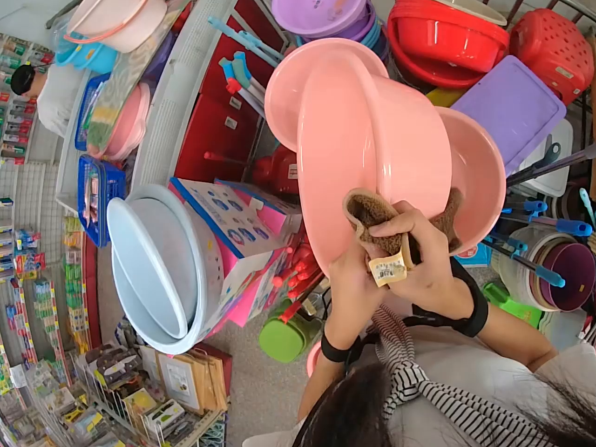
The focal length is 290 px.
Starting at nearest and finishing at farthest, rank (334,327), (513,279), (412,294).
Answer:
1. (412,294)
2. (334,327)
3. (513,279)

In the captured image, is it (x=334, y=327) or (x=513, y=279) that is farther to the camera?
(x=513, y=279)

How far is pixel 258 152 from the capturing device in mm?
1537

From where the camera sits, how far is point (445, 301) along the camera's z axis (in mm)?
253

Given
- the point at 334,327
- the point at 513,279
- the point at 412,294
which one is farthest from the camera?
the point at 513,279

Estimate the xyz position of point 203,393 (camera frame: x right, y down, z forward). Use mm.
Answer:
(-571, 975, 1383)

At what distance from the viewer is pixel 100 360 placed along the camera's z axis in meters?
1.292

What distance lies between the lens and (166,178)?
36.60 inches

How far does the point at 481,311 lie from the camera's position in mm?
254

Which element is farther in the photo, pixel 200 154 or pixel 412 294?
pixel 200 154

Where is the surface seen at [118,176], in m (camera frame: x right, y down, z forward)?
(-0.546, -0.143, 0.733)

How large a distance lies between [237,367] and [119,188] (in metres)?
1.381

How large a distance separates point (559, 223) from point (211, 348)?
5.508 ft

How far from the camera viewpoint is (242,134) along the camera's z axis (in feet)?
4.237

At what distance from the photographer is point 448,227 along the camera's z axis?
327 millimetres

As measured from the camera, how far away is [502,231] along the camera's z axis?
3.495 feet

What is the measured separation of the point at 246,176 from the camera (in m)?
1.444

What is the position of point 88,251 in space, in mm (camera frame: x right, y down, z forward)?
(-1754, 216, 1889)

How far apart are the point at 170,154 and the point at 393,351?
93.8cm

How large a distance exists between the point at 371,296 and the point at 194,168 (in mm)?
859

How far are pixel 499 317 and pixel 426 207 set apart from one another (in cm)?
17.3

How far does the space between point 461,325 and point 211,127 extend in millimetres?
1044

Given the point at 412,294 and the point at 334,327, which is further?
the point at 334,327
